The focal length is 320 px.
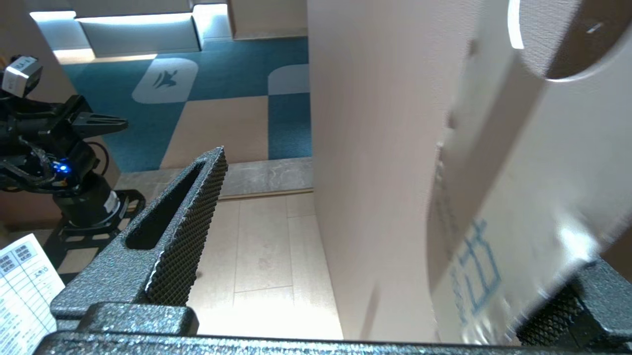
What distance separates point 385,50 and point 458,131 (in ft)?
0.763

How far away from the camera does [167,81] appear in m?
2.391

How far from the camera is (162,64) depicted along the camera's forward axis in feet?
8.780

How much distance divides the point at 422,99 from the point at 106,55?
3294 mm

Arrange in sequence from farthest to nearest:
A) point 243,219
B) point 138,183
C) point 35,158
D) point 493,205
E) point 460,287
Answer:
point 138,183 → point 243,219 → point 35,158 → point 460,287 → point 493,205

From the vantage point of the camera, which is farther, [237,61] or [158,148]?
[237,61]

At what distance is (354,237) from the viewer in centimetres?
59.2

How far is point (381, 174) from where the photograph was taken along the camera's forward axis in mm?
380

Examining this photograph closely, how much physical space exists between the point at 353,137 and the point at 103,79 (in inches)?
112.22

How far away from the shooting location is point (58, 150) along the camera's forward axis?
0.469 meters

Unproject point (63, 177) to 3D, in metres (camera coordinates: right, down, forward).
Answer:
(-0.411, -0.004, 0.510)

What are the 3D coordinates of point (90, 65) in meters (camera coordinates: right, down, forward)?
(-2.059, -1.034, 2.848)

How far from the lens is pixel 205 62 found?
2.603m

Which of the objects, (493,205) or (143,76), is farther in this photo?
(143,76)

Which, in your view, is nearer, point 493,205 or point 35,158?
point 493,205

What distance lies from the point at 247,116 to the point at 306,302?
1216 mm

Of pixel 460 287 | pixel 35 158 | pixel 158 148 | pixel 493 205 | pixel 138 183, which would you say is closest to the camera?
pixel 493 205

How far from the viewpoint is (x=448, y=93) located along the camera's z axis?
21.3 cm

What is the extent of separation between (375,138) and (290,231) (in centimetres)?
88.8

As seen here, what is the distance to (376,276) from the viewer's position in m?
0.474

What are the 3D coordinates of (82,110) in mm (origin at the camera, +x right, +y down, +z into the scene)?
(-375, -111, 503)

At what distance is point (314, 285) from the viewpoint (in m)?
1.042

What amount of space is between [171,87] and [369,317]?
7.493 ft
